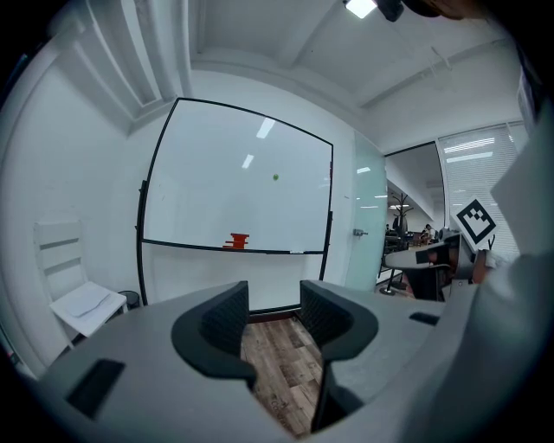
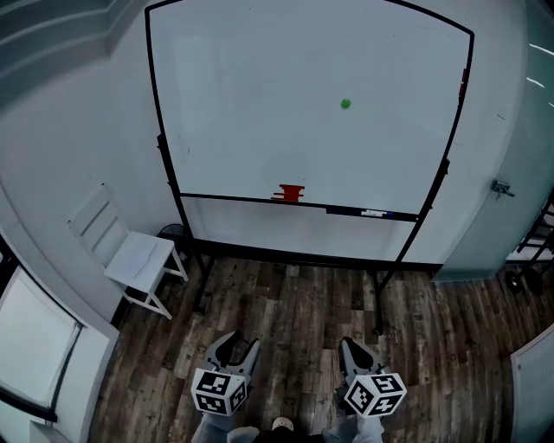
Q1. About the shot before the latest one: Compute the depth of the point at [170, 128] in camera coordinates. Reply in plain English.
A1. The camera is separated from the point at [170, 128] by 0.554 meters.

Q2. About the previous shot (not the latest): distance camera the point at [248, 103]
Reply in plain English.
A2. The depth of the point at [248, 103] is 1.019 meters.

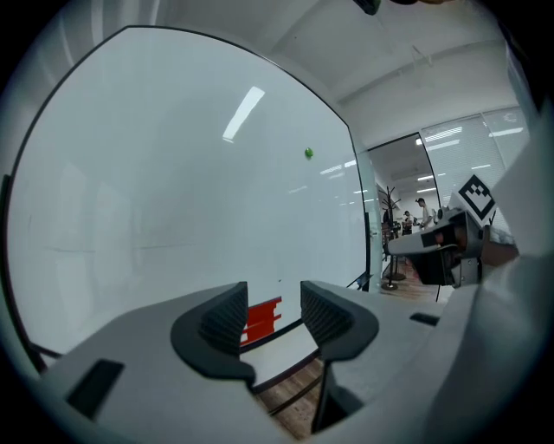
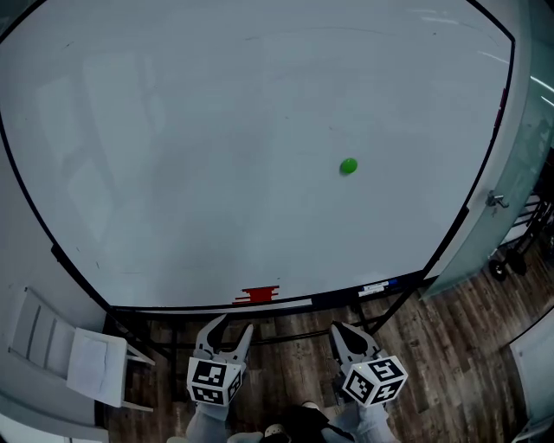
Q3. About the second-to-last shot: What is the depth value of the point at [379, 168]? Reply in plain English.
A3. The depth of the point at [379, 168] is 2.382 meters.

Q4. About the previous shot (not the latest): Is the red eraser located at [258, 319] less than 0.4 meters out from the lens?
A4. yes

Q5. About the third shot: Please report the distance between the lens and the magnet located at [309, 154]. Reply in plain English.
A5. Measured from the camera, the magnet located at [309, 154] is 0.366 meters away.

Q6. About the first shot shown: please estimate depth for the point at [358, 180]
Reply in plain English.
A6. As far as I can tell, the point at [358, 180] is 1.484 meters from the camera.

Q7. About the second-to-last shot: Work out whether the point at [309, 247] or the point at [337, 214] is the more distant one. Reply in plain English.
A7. Of the pair the point at [309, 247] and the point at [337, 214], the one farther out is the point at [337, 214].

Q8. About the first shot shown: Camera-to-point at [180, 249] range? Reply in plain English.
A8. The camera depth at the point at [180, 249] is 0.880 meters.

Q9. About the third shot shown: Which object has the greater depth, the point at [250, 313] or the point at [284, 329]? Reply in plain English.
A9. Comparing the point at [284, 329] and the point at [250, 313], the more distant object is the point at [284, 329].

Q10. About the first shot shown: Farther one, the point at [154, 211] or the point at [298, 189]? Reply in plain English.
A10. For the point at [154, 211] versus the point at [298, 189], the deeper object is the point at [298, 189].

